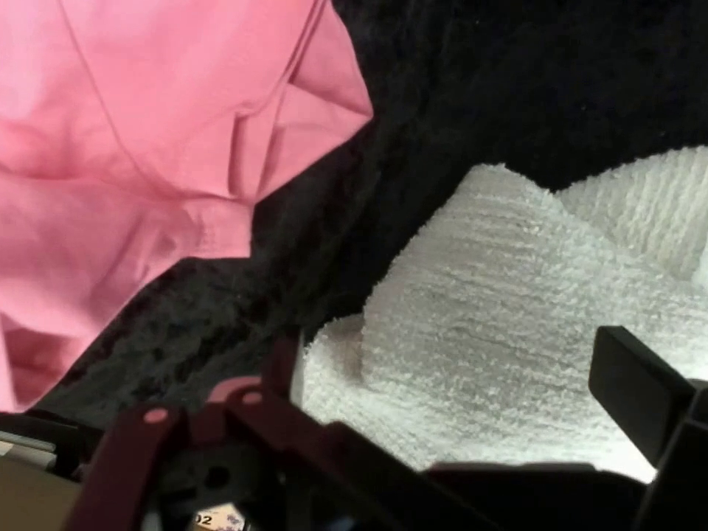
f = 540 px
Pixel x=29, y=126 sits 15 cm from the camera.
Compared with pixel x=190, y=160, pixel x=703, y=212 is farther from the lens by 3 cm.
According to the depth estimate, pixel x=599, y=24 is 19 cm from the camera.
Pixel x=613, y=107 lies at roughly 20 cm from the camera.
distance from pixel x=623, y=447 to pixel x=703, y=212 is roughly 9 cm
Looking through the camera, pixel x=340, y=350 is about 19 cm away.
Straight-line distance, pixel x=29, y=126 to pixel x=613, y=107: 19 cm.
